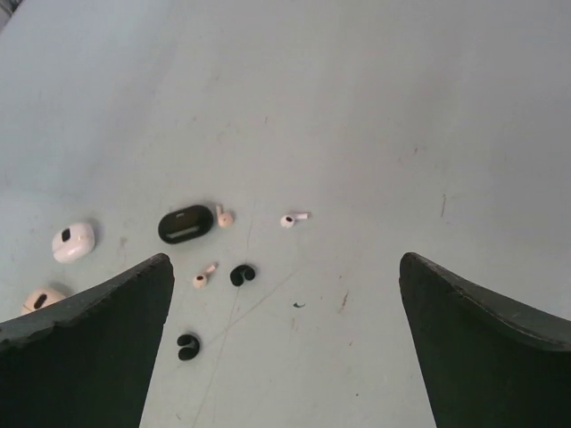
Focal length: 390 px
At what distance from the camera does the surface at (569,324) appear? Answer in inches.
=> Roughly 3.2 inches.
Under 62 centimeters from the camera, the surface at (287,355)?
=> Yes.
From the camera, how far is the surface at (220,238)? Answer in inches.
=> That's 17.4 inches.
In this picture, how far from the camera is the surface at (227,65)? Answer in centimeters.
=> Its depth is about 55.3 centimeters.
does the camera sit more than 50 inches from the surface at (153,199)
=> No.
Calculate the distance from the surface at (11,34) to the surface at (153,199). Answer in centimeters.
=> About 55.5 centimeters apart.
